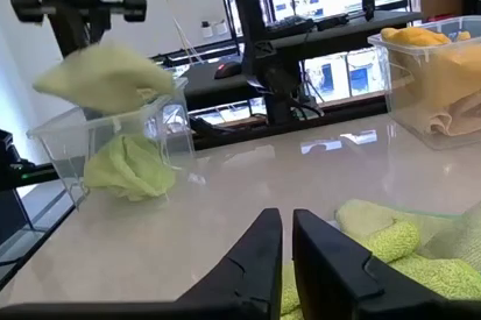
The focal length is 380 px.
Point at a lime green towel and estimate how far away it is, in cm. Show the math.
Location: (131, 166)
Edge pixels: (94, 154), (175, 178)
Size in the image = √((175 - 94)² + (178 - 154)²) = 84 px
Real size ≈ 12.4 cm
Depth = focal length · real size / size in the image = 380 · 12.4 / 84 = 56.1 cm
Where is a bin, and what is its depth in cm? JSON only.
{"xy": [107, 140], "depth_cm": 52.0}
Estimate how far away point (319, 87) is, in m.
0.934
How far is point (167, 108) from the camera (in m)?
0.588
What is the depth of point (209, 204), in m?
0.540
